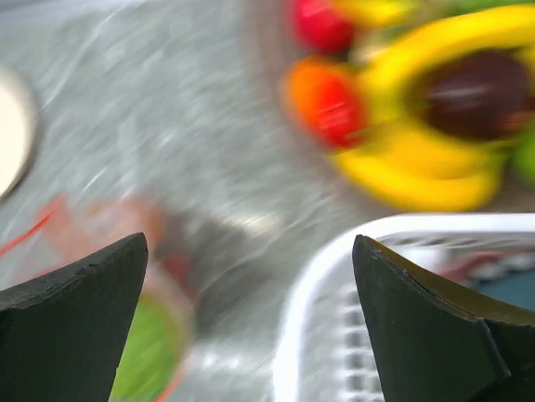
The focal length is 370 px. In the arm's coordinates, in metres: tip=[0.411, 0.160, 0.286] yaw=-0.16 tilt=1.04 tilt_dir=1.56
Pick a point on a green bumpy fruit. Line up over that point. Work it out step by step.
Green bumpy fruit: at (151, 355)
Spot straight below the gripper: (317, 248)
Offset right in the picture ≈ -0.100 m
Offset up in the picture ≈ -0.077 m
Picture right, in the arm's axes = (cos(yaw), sin(yaw)) = (cos(-0.16), sin(-0.16)) = (0.987, -0.159)
Picture up, in the arm's axes = (-sin(yaw), cos(yaw)) = (0.159, 0.987)
Move = offset right * picture right + offset up * picture up = -0.100 * (0.987, -0.159) + (-0.077) * (0.159, 0.987) = (-0.111, -0.060) m
New position = tip + move = (0.411, 0.160) + (-0.111, -0.060) = (0.300, 0.100) m
Distance to move = sqrt((-0.111)^2 + (-0.060)^2) = 0.126 m
Lined up before moving (within 0.02 m)? 0.126 >= 0.02, so no
